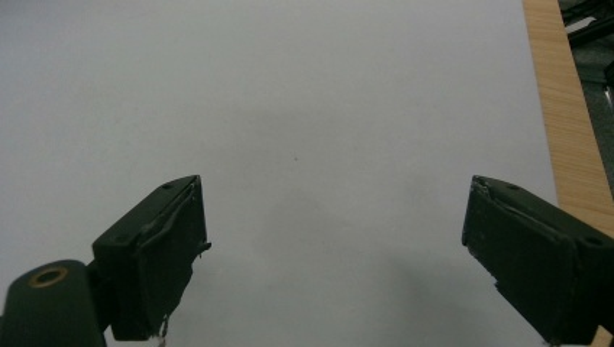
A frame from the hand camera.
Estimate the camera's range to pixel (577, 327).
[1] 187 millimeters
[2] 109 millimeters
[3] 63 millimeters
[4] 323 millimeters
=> 3
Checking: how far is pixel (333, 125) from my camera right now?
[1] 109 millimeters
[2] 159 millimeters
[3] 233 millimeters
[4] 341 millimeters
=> 2
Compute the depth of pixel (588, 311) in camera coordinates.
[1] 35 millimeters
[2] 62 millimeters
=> 2
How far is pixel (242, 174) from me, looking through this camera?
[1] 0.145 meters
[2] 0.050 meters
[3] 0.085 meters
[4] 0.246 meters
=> 1
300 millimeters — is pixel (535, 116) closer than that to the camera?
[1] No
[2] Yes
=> 2
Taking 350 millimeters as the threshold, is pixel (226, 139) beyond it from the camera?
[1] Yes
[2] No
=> 2
